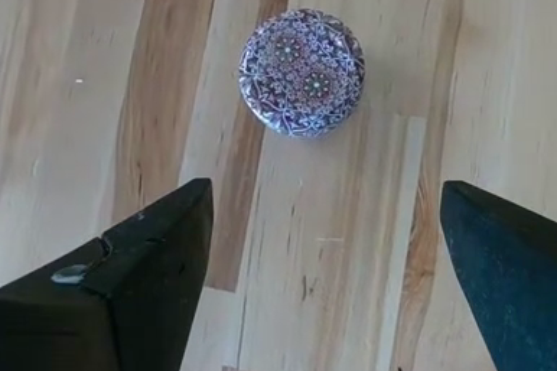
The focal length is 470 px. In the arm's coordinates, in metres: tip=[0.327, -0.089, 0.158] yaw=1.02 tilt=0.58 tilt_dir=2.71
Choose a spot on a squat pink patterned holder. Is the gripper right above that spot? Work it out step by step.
Squat pink patterned holder: pixel (303, 67)
Where the gripper would land: (326, 225)
Gap right in the picture ≈ -0.011 m
Gap up in the picture ≈ 0.074 m
Picture right, in the arm's axes = (cos(yaw), sin(yaw)) = (cos(1.02), sin(1.02)) = (0.523, 0.852)
Picture up, in the arm's axes = (-sin(yaw), cos(yaw)) = (-0.852, 0.523)
Move = gap right × picture right + gap up × picture up = -0.011 × (0.523, 0.852) + 0.074 × (-0.852, 0.523) = (-0.069, 0.029) m
New position = tip + move = (0.327, -0.089) + (-0.069, 0.029) = (0.258, -0.060) m
Length of the move = √((-0.069)² + 0.029²) = 0.075 m
Lined up (within 0.02 m)? 0.075 ≥ 0.02, so no
